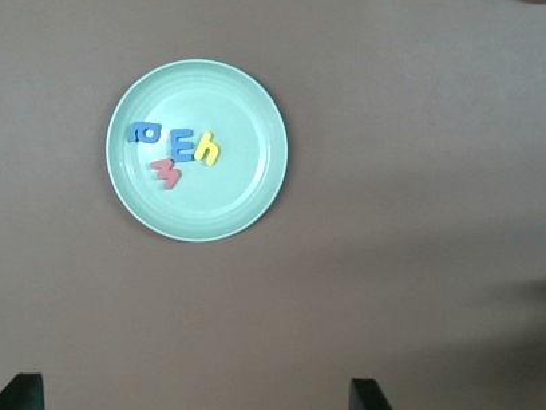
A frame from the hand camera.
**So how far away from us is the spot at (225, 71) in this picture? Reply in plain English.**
About 22.4 inches from the camera.

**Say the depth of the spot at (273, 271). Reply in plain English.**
Estimated at 24.3 inches.

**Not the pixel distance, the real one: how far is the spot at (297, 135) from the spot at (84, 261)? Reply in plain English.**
11.4 inches or so.

